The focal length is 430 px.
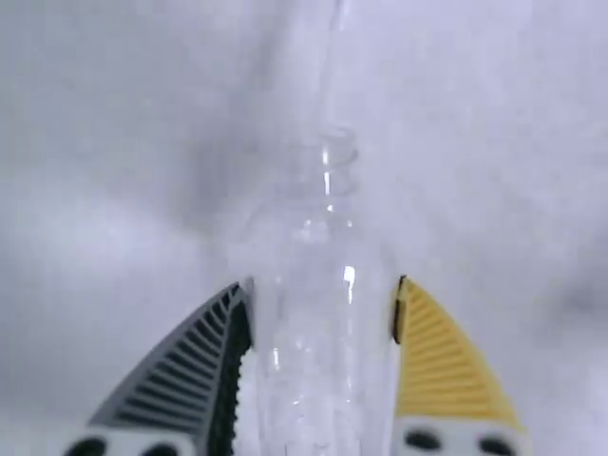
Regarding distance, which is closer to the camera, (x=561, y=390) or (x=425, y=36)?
(x=425, y=36)

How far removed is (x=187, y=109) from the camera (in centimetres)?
12.6

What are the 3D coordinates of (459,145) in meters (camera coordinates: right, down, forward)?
(0.047, -0.026, 0.132)

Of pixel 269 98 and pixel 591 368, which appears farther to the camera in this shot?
pixel 591 368

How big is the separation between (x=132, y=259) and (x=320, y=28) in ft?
0.305

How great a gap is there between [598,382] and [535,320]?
40 mm

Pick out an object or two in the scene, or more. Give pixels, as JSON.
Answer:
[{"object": "see-through bottle", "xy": [319, 248]}]

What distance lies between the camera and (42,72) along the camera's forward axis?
0.122 meters

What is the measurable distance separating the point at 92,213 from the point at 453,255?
0.119m

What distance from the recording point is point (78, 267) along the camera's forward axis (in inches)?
5.64

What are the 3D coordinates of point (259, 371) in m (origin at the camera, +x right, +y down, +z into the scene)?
(-0.016, 0.050, 0.150)

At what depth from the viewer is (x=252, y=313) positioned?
0.415ft

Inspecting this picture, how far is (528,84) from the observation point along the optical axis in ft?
0.411

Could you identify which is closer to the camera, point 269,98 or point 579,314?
point 269,98

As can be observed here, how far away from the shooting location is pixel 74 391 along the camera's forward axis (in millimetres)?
160

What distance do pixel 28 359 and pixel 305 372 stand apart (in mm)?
100

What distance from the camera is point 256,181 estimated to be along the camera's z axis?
132 mm

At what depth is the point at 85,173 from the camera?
0.435 feet
